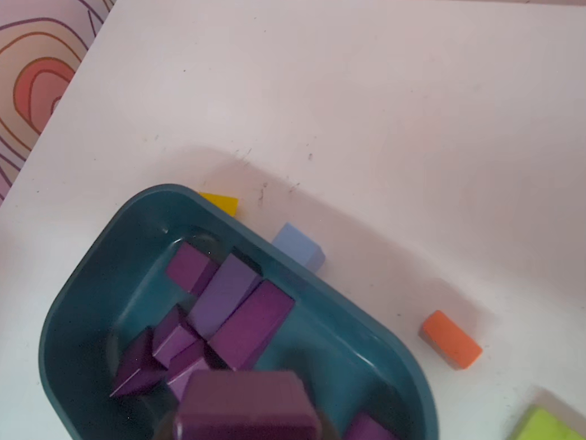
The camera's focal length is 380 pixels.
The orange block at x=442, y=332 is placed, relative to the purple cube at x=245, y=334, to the right in this shot.
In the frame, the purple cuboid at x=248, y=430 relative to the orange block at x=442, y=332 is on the left.
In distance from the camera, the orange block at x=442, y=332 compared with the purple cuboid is farther.
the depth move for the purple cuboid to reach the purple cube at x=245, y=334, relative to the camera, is farther
